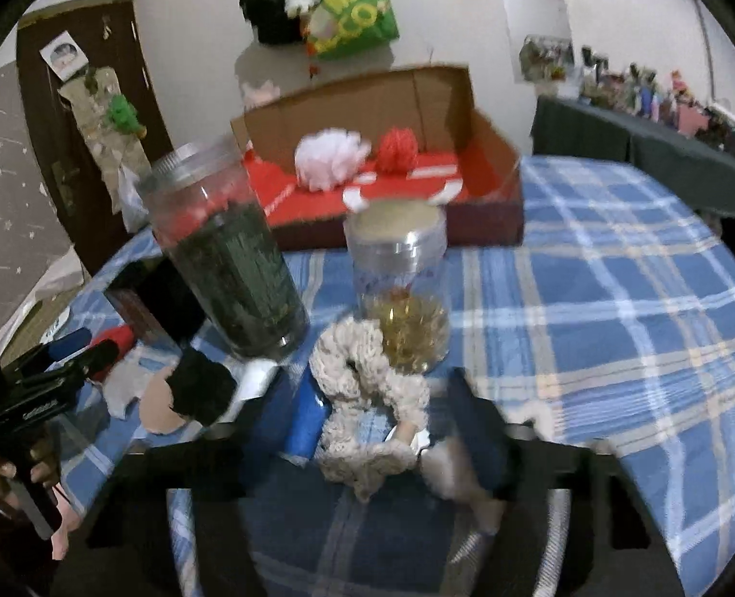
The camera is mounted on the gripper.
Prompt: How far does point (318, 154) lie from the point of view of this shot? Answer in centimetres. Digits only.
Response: 32.4

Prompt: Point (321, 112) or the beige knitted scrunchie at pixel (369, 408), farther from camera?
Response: point (321, 112)

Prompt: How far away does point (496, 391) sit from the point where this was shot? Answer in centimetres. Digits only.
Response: 12.6

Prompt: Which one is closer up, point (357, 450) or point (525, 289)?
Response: point (357, 450)

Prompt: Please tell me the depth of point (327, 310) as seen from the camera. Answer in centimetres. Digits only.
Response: 19.4

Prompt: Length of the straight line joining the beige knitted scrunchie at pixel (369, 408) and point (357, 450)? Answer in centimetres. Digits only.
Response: 3.1

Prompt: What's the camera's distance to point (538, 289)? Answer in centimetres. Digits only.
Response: 16.5

